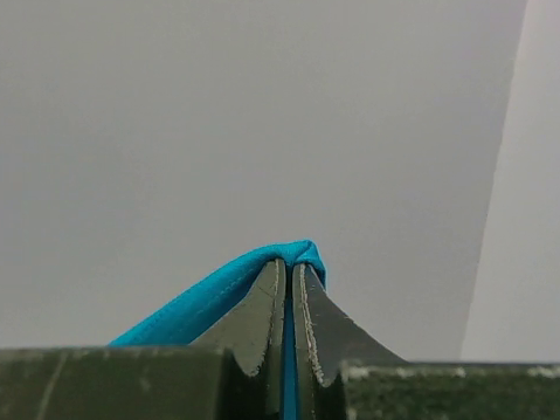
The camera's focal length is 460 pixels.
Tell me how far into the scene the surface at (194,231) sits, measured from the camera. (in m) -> 0.58m
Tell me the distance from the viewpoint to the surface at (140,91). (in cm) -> 50cm
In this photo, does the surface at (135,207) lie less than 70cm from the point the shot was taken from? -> yes
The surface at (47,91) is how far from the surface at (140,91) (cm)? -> 10cm
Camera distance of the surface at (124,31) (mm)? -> 479mm
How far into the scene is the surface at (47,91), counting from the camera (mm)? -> 493mm
